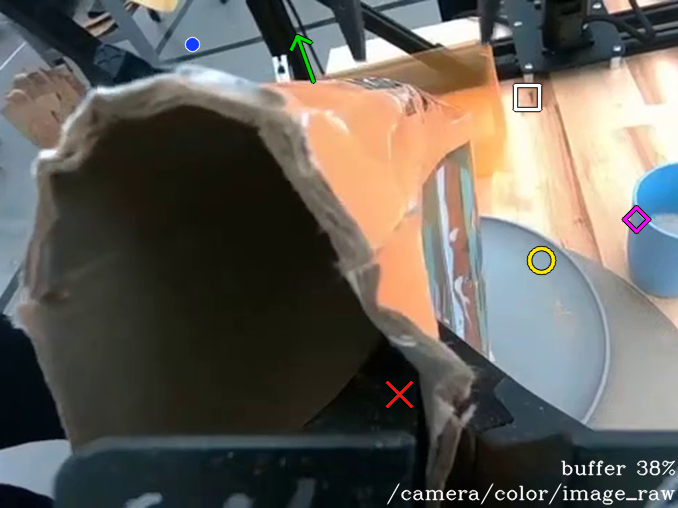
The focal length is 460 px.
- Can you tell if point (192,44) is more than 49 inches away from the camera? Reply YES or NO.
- YES.
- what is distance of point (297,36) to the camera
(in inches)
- The camera's distance to point (297,36) comes out to 24.1 inches.
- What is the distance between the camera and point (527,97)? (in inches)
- Measured from the camera, point (527,97) is 22.6 inches away.
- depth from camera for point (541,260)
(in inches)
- Seen from the camera, point (541,260) lies at a depth of 16.8 inches.
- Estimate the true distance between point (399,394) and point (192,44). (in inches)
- As the crow flies, point (399,394) to point (192,44) is 129.8 inches.
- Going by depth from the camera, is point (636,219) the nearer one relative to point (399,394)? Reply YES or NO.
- NO.
